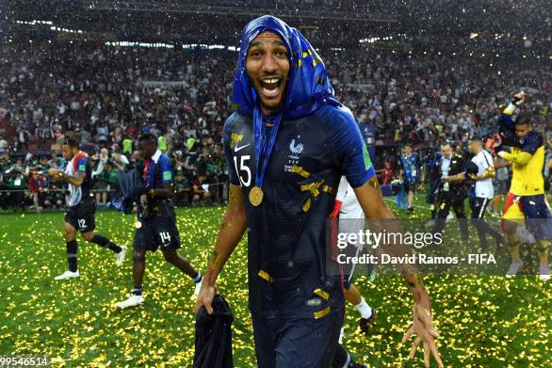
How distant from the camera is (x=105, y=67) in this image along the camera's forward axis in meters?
31.2

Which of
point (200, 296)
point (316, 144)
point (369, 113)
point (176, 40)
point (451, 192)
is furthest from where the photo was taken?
point (176, 40)

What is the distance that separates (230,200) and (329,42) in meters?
34.5

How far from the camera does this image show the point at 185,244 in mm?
11309

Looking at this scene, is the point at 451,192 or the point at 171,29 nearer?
the point at 451,192

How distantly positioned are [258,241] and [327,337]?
1.81 feet

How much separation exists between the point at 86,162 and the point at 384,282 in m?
4.76

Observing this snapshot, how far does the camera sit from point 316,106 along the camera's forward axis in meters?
2.53

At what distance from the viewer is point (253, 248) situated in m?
2.67

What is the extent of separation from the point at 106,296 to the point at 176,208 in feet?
30.8

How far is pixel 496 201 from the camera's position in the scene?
45.2 feet

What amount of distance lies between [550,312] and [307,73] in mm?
5371

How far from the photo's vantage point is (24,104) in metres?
26.5

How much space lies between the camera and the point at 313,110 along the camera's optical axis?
2.52 meters

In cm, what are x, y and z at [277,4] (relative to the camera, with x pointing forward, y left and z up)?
(3136, -8, 1032)

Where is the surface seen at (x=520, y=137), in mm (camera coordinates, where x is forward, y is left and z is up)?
(7404, -3303, 624)

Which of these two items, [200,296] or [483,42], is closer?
[200,296]

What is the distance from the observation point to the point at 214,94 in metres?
29.7

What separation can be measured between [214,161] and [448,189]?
962 centimetres

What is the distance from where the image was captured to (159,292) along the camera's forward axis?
25.5ft

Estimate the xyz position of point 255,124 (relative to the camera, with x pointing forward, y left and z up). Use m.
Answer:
(2.59, 0.10, 0.28)

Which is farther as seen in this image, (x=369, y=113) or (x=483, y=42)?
(x=483, y=42)

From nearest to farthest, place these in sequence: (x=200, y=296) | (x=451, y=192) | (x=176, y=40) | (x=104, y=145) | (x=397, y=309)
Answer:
(x=200, y=296), (x=397, y=309), (x=451, y=192), (x=104, y=145), (x=176, y=40)
